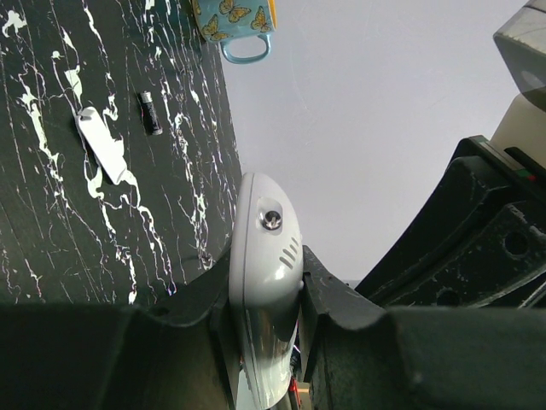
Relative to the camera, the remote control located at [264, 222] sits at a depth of 3.6 in.
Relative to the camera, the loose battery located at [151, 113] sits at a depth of 13.1 in.
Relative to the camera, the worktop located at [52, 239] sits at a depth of 8.2 in.
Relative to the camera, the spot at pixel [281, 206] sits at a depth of 3.8 in.
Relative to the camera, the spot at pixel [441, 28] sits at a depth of 24.1 in.
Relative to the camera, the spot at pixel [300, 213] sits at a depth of 30.9 in.
